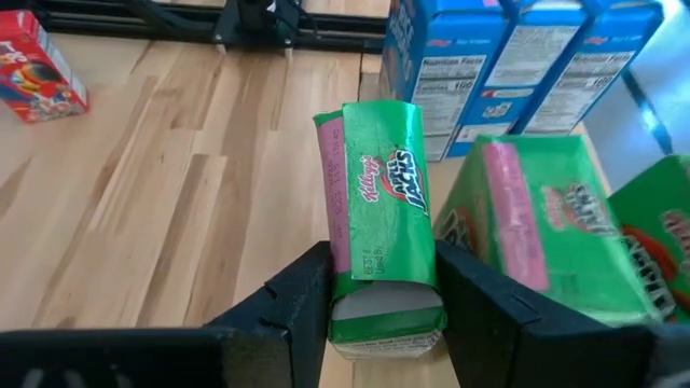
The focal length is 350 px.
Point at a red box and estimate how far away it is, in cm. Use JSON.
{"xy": [41, 87], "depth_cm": 42.4}
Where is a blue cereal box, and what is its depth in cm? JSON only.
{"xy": [611, 38], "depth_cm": 18.6}
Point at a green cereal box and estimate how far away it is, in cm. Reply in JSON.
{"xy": [525, 213], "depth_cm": 11.1}
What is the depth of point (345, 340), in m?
0.09
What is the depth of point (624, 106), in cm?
174.9
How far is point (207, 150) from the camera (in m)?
0.45
